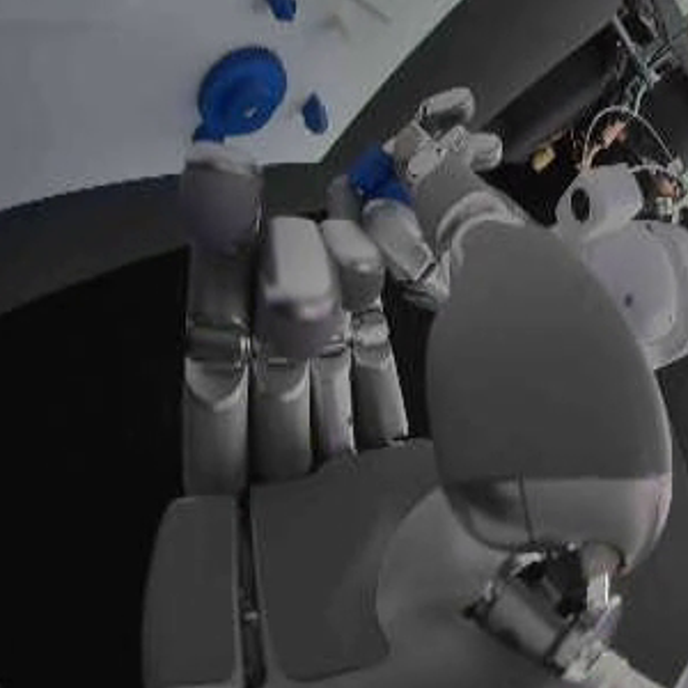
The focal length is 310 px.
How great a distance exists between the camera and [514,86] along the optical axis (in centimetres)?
43.0

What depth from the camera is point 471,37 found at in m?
0.242

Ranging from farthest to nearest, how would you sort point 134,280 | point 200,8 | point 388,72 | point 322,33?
point 134,280
point 388,72
point 322,33
point 200,8

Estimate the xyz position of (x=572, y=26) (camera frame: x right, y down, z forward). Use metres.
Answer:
(0.350, -0.395, 0.283)

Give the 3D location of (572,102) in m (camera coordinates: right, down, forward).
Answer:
(0.931, -0.782, 0.869)

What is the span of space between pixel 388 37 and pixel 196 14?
0.156 meters

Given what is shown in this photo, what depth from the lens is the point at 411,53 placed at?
0.230 m

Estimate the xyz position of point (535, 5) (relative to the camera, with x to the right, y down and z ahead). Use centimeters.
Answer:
(21.0, -30.7, 21.4)

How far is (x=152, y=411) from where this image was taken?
0.501 m

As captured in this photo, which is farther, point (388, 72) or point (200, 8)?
point (388, 72)

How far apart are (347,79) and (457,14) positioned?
4.63 inches

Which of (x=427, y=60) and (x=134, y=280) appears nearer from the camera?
(x=427, y=60)

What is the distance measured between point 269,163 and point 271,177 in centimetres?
3.7

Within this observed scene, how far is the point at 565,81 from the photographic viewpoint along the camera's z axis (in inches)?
32.99

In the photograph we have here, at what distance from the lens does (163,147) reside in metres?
0.183

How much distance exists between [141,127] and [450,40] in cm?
28.6

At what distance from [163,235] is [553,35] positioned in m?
0.579

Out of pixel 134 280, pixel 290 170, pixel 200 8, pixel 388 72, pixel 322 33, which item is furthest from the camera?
pixel 134 280

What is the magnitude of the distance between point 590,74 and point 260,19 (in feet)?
4.493

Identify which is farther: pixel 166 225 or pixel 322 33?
pixel 166 225

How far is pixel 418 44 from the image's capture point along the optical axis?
0.726 ft

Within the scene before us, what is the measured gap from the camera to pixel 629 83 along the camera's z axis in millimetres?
699

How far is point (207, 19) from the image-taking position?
11.7 cm
